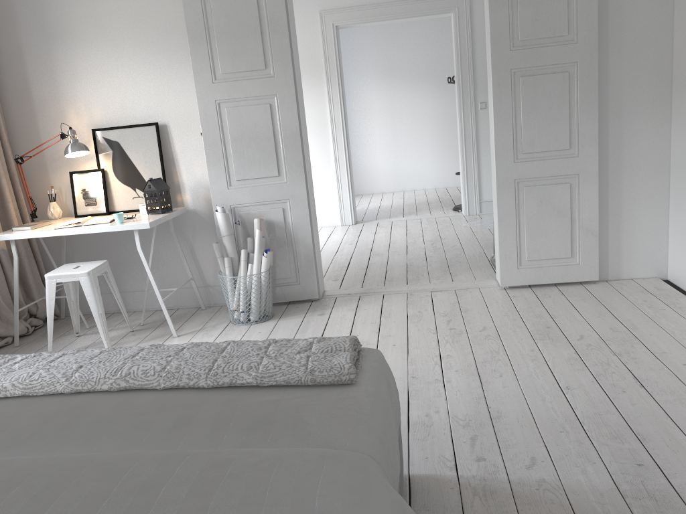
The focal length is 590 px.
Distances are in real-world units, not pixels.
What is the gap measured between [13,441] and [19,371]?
16.1 inches

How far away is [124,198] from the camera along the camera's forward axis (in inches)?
169

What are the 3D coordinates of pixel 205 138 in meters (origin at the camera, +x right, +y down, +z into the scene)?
(-0.94, -0.80, 4.07)

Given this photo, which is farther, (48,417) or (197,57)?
(197,57)

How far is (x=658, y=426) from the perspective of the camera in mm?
2312

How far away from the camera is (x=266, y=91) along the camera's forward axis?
13.2ft

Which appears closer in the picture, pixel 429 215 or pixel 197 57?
pixel 197 57

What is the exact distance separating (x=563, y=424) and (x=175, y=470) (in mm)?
1699

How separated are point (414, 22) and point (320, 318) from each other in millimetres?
6842

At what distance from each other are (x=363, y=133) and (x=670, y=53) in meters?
6.31

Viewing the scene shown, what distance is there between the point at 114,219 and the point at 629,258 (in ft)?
11.6

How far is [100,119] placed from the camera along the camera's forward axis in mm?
4270

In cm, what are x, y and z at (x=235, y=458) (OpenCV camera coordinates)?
(-24, 45, 131)

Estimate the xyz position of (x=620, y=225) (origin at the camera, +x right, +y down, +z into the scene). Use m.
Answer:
(1.90, -0.20, 4.07)

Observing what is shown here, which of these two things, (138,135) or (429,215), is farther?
(429,215)

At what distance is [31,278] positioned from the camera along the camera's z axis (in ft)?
14.1

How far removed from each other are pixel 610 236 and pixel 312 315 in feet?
6.97

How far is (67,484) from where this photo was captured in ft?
4.00

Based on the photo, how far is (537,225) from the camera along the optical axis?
406 cm

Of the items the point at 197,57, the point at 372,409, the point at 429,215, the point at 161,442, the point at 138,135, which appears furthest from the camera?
the point at 429,215

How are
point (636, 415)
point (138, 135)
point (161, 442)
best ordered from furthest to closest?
1. point (138, 135)
2. point (636, 415)
3. point (161, 442)

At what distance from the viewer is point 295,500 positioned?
1174 millimetres

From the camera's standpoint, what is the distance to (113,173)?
428 centimetres
